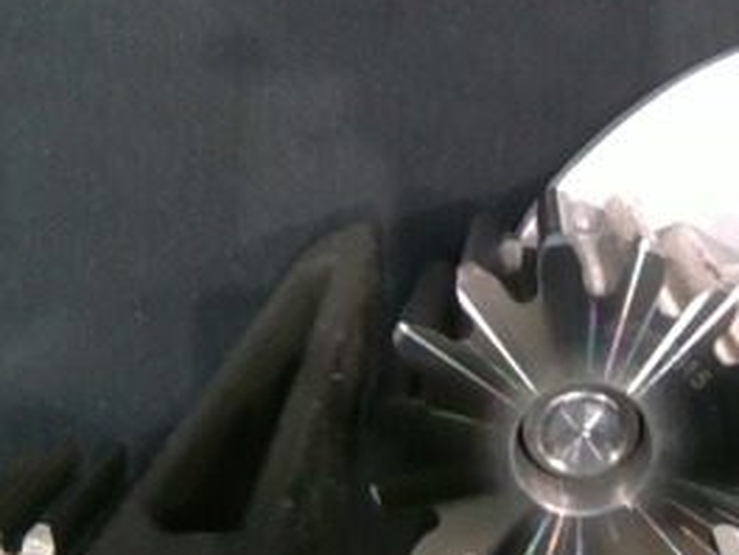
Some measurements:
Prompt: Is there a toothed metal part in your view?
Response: Yes, there is.

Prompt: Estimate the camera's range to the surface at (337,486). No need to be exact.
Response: 0.10 meters

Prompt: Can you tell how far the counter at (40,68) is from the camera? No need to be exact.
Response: 0.14 meters

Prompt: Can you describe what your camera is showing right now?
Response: I see a shiny metal gear with a round hub at the lower right, with a bright, pale round shape partly in view behind it. To its left is a dark, triangular frame-like part with an opening in it. Everything is seen against a plain dark background.

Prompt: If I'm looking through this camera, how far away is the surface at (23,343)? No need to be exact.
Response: 0.15 meters

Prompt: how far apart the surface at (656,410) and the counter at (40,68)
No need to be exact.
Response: 0.10 meters

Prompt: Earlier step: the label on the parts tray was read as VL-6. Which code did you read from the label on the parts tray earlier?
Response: The label on the parts tray read VL-6.

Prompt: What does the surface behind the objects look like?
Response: A plain, dark grey surface

